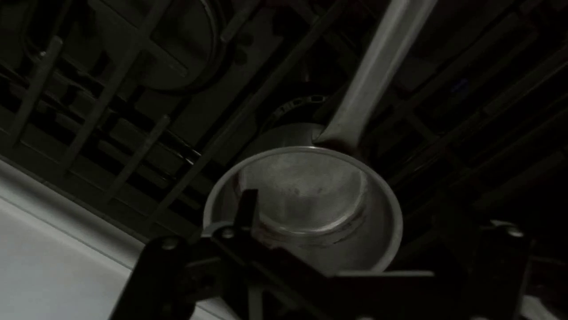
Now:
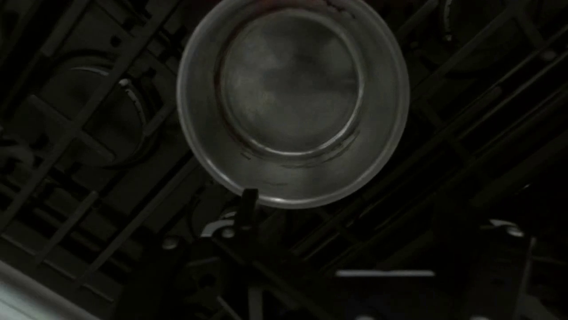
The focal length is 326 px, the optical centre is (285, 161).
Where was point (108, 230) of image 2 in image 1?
[177, 165]
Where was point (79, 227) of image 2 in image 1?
[146, 162]
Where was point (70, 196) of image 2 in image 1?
[135, 127]
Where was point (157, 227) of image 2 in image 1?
[229, 160]
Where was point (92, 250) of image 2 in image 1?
[161, 187]
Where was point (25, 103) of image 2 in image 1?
[80, 17]
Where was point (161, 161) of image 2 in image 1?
[233, 82]
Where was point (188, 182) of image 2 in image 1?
[265, 106]
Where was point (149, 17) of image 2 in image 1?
out of view
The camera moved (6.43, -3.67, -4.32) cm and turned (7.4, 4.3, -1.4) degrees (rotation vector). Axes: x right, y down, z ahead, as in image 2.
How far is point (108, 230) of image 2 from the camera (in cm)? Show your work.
Match in image 1: (177, 165)
Lens distortion: small
With the camera's turn undone = (177, 165) rotated by (-7.4, -4.3, 1.4) degrees = (147, 205)
Parallax in x = 147 - 108 = 39 px
Pixels from centre = 147 - 285 = -138 px
Depth = (focal length × move right - pixels from centre × move ahead) / parallax = (326 × 6.43 - (-138) × (-4.32)) / 39 = (2096.18 - 596.16) / 39 = 1500.02 / 39 = 38.5 cm
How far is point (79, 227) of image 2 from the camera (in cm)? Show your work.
Match in image 1: (146, 162)
Lens distortion: small
With the camera's turn undone = (146, 162) rotated by (-7.4, -4.3, 1.4) degrees = (114, 201)
Parallax in x = 114 - 79 = 35 px
Pixels from centre = 114 - 285 = -171 px
Depth = (focal length × move right - pixels from centre × move ahead) / parallax = (326 × 6.43 - (-171) × (-4.32)) / 35 = (2096.18 - 738.72) / 35 = 1357.46 / 35 = 38.8 cm
